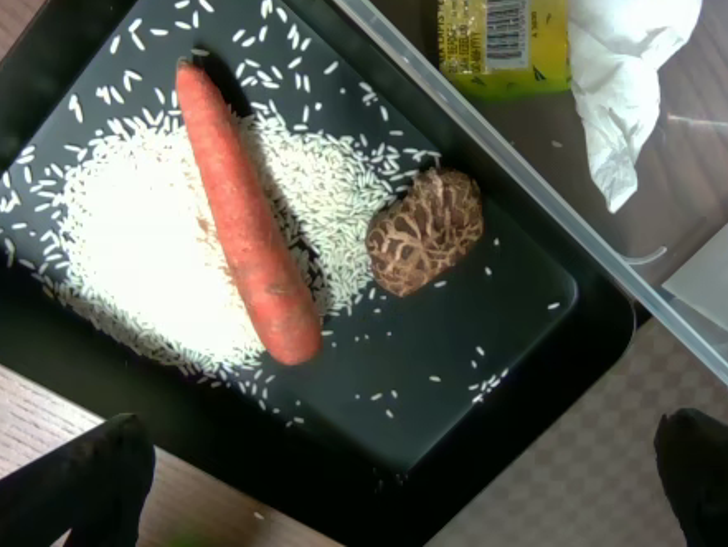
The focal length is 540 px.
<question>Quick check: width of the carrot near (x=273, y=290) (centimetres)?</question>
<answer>2.3 centimetres</answer>
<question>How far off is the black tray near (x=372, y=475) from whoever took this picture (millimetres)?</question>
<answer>309 millimetres</answer>
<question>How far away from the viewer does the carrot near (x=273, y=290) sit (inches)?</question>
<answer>9.0 inches</answer>
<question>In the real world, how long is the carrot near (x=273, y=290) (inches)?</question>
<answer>5.2 inches</answer>
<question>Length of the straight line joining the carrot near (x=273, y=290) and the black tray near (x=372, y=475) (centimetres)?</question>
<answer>14.3 centimetres</answer>
